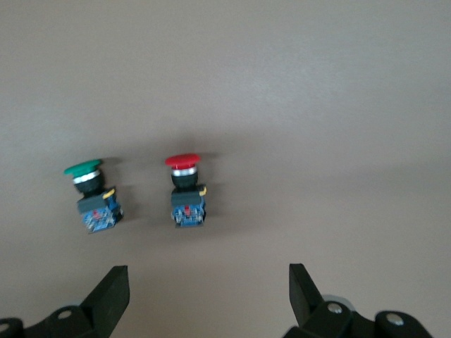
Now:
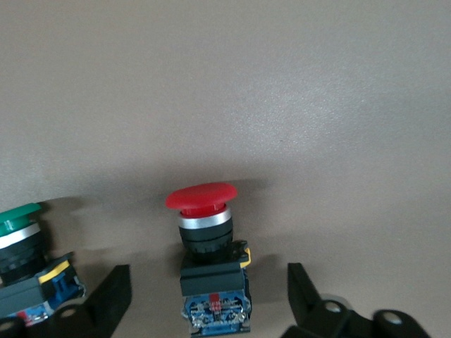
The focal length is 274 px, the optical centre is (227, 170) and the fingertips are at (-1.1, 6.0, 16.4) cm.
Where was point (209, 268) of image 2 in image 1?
[184, 194]
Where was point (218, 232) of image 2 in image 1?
[190, 178]
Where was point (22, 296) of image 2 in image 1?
[95, 203]
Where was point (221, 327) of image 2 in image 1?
[190, 223]
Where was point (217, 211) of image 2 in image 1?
[190, 168]
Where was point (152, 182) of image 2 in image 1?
[158, 151]
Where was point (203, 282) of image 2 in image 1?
[181, 200]
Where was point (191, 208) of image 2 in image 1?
[177, 165]
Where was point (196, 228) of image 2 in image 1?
[179, 175]
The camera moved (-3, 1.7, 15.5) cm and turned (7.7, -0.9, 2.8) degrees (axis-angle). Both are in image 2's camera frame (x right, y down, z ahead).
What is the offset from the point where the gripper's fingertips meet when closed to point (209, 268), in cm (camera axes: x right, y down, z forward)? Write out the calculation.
Match in image 1: (184, 194)
Lens distortion: small
Corrected for the turn = (184, 194) rotated by (-7.7, 0.9, -2.8) degrees = (190, 234)
Parallax in y = 234 - 268 = -34 px
Pixels from centre = 234 - 170 = 64 px
Depth = (focal length × move down - pixels from centre × move ahead) / parallax = (274 × 1.7 - 64 × 15.5) / (-34) = (465.8 - 992) / (-34) = -526.2 / (-34) = 15.5 cm
Right of the camera = (x - centre x) × depth / focal length = (209 - 227) × 15.5 / 274 = -1.0 cm
Down from the camera = (y - centre y) × depth / focal length = (268 - 170) × 15.5 / 274 = 5.5 cm
Offset = (right, down, depth) - fingertips = (-1.0, 5.5, 15.5) - (-1.1, 6.0, 16.4) = (0.1, -0.5, -0.9) cm
If I closed now, would that point be between the fingertips? yes
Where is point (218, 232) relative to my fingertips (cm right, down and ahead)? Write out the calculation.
Match in image 1: (190, 178)
Lens distortion: small
Corrected for the turn = (190, 178) rotated by (-7.7, 0.9, -2.8) degrees = (195, 217)
Parallax in x = 195 - 218 = -23 px
Pixels from centre = 195 - 227 = -32 px
Depth = (focal length × move right - pixels from centre × move ahead) / parallax = (274 × (-3) - (-32) × 15.5) / (-23) = (-822 - (-496)) / (-23) = -326 / (-23) = 14.2 cm
Right of the camera = (x - centre x) × depth / focal length = (218 - 227) × 14.2 / 274 = -0.5 cm
Down from the camera = (y - centre y) × depth / focal length = (232 - 170) × 14.2 / 274 = 3.2 cm
Offset = (right, down, depth) - fingertips = (-0.5, 3.2, 14.2) - (-1.1, 6.0, 16.4) = (0.6, -2.8, -2.2) cm
If I closed now, would that point be between the fingertips? no
